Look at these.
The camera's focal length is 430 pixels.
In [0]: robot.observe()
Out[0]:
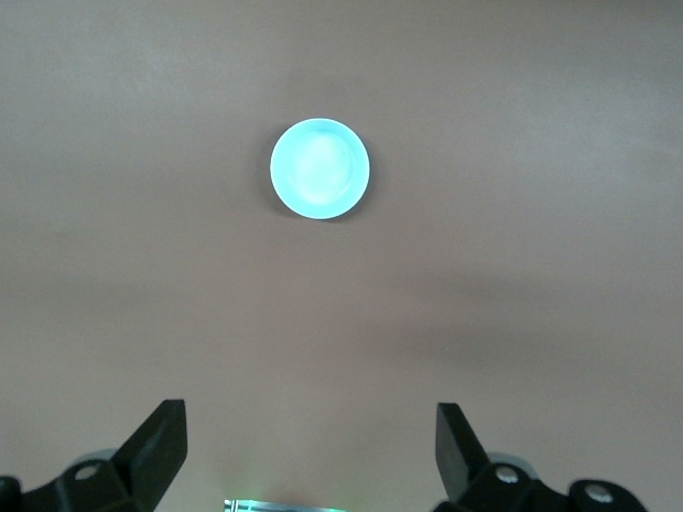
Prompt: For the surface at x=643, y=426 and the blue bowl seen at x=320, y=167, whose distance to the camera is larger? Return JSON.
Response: {"result": "surface at x=643, y=426"}

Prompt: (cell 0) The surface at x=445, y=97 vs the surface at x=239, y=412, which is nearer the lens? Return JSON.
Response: {"result": "surface at x=445, y=97"}

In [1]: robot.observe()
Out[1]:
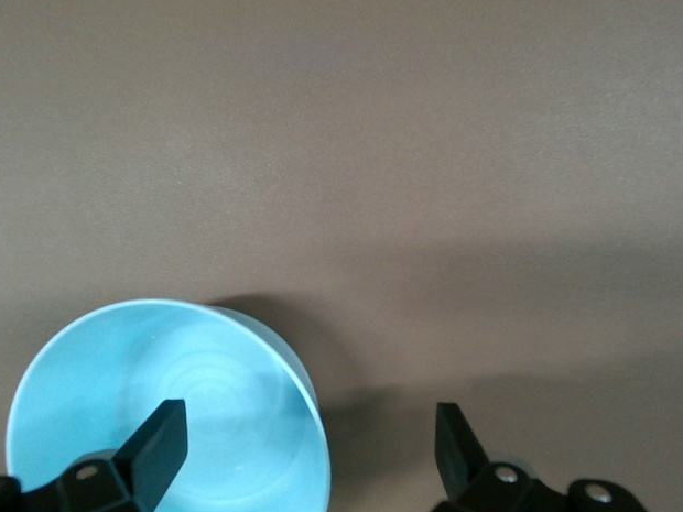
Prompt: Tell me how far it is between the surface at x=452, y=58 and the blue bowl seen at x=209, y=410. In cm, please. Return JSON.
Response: {"result_cm": 18.2}

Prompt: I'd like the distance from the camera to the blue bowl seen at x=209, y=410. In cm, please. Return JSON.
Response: {"result_cm": 19.0}

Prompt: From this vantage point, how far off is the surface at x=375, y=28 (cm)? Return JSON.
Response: {"result_cm": 17.4}

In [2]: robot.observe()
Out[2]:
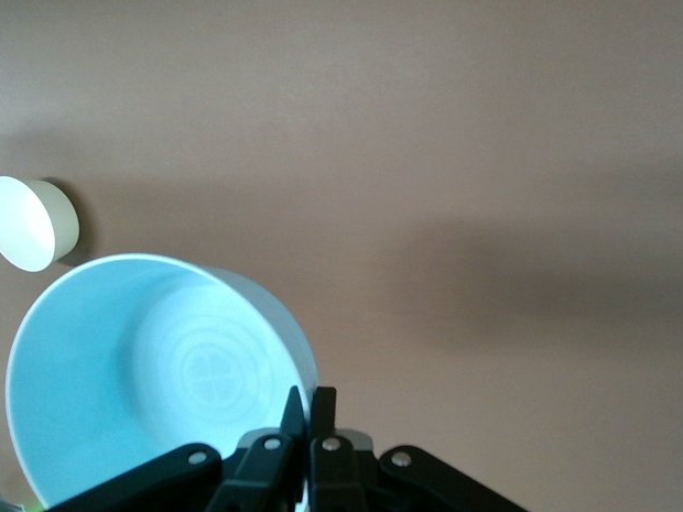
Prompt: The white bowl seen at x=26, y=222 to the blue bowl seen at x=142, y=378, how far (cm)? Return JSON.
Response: {"result_cm": 47.4}

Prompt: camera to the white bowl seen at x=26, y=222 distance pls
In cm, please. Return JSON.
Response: {"result_cm": 54.3}

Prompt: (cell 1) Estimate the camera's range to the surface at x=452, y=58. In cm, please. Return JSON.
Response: {"result_cm": 17.2}

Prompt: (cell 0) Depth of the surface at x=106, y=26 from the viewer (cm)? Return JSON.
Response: {"result_cm": 50.9}

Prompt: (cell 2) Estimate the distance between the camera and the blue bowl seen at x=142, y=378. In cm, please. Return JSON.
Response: {"result_cm": 19.9}

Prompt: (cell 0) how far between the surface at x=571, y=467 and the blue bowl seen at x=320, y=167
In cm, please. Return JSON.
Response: {"result_cm": 62.1}

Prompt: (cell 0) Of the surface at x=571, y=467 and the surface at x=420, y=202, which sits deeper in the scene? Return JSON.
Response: {"result": "surface at x=571, y=467"}

